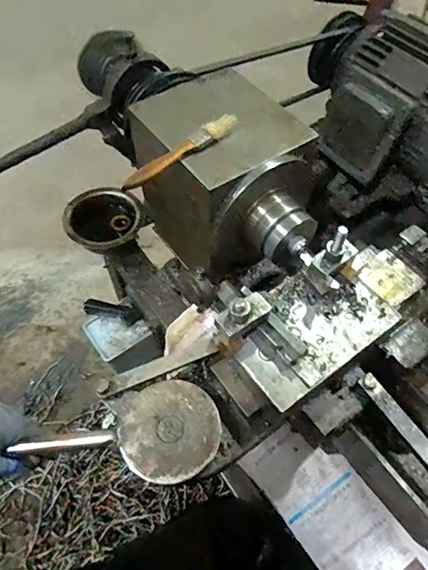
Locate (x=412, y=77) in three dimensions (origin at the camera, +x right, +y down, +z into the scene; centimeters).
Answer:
(28.6, -29.9, 61.0)

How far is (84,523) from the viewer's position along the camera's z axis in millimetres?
1114

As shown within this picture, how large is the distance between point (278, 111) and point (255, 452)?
0.449m

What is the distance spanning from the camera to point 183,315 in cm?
68.1

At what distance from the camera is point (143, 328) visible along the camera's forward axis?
74.9cm

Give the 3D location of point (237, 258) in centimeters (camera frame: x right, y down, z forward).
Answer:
(3.2, -3.6, 58.5)

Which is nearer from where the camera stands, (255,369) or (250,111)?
(255,369)

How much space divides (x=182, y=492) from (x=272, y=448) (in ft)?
2.158

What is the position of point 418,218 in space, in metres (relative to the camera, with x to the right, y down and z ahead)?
(0.613, -0.201, 1.275)

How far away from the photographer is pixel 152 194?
2.163 ft

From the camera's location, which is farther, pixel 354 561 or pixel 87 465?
pixel 87 465

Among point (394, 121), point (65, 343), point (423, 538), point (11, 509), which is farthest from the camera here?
point (65, 343)

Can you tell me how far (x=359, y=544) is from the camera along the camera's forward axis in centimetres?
49.4

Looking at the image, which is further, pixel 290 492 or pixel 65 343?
pixel 65 343

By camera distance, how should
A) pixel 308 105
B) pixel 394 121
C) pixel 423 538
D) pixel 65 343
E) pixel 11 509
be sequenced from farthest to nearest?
pixel 65 343, pixel 11 509, pixel 308 105, pixel 394 121, pixel 423 538

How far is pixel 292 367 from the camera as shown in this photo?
1.421ft

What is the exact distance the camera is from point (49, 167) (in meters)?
1.644

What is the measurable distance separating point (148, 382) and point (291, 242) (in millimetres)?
220

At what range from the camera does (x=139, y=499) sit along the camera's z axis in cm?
111.1

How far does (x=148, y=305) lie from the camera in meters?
0.730

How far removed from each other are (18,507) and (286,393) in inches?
42.87

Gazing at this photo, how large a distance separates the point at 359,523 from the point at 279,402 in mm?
211

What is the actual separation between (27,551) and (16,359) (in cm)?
56.9
